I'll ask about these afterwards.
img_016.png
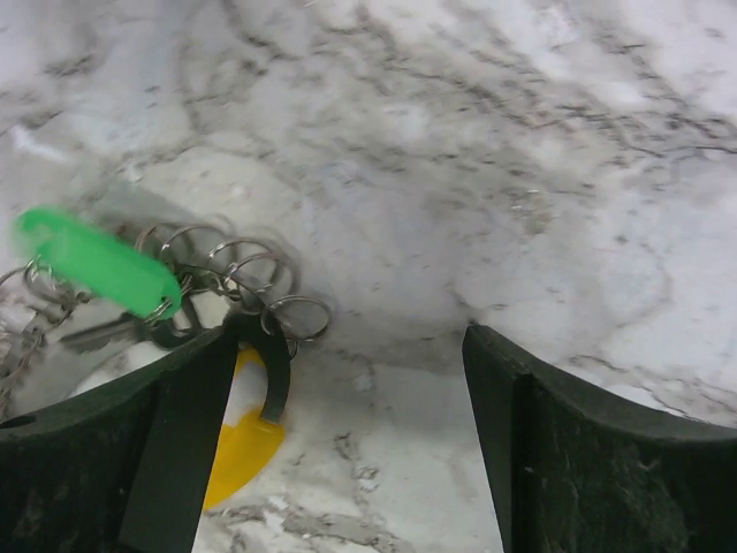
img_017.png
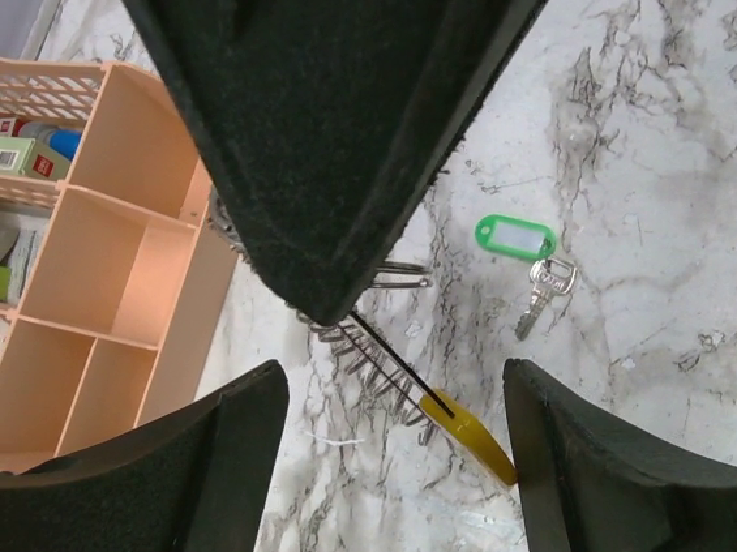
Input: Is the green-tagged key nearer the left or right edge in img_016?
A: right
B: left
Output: B
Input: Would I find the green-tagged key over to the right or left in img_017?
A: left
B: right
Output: B
